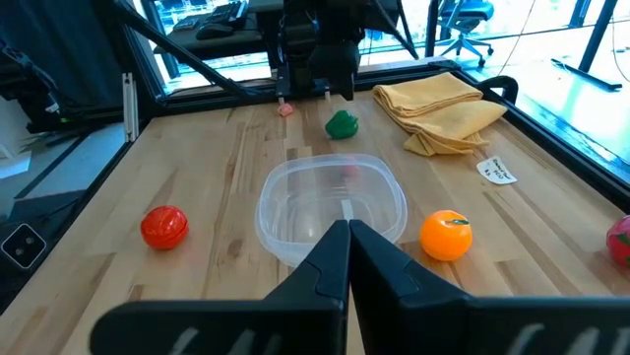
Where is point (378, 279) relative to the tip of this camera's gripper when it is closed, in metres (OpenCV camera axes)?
(0.002, 0.003, -0.041)

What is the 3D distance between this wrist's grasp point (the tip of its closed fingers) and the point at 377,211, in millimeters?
311

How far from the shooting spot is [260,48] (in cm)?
107.2

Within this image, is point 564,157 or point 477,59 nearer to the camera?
point 564,157

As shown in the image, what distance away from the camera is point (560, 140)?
491mm

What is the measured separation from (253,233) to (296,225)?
2.23 inches

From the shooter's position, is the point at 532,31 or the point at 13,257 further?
the point at 532,31

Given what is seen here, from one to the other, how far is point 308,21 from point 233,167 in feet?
1.130

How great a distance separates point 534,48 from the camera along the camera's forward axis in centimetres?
347.1

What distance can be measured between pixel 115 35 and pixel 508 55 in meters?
3.939

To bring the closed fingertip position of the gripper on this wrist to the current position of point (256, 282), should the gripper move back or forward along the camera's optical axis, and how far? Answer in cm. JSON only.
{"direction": "forward", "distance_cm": 23.9}

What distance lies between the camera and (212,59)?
1084mm

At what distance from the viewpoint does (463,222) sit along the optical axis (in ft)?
1.093

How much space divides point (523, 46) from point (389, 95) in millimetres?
3748

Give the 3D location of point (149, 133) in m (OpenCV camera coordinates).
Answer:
(-0.362, -0.096, 0.675)

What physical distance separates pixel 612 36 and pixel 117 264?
4453 millimetres

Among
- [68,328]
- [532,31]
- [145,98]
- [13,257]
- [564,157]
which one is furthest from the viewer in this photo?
[532,31]

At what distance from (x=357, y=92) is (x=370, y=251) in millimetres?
725

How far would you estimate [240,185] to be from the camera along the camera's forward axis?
49.5cm

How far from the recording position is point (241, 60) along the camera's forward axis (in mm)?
1106

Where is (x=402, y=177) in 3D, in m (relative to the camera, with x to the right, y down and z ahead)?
(0.126, -0.003, 0.479)

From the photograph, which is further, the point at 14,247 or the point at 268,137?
the point at 268,137

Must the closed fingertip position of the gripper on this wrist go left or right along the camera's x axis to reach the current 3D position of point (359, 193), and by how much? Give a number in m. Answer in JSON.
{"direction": "right", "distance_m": 0.047}

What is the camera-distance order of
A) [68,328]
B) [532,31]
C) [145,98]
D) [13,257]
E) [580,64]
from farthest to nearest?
[532,31] → [580,64] → [145,98] → [13,257] → [68,328]

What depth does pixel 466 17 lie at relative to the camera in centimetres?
344.8

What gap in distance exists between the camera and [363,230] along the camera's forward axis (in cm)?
9.5

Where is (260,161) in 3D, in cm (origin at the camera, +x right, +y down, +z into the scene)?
(-10.0, -3.0, 55.0)
